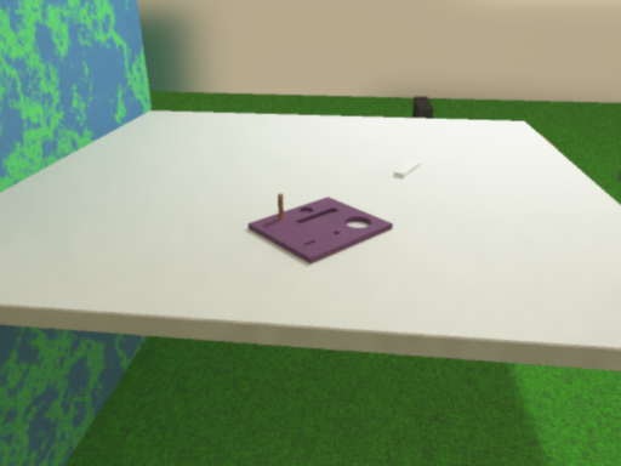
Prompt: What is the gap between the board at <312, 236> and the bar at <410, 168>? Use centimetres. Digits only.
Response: 18.4

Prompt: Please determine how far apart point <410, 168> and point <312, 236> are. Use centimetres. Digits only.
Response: 36.1

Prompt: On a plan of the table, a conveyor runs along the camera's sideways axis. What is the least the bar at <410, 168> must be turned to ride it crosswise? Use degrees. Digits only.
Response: 32

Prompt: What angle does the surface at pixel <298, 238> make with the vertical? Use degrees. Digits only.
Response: 90

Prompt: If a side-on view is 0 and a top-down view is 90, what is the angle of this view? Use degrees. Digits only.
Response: 26

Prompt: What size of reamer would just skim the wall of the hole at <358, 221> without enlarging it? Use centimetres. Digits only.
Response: 4.1

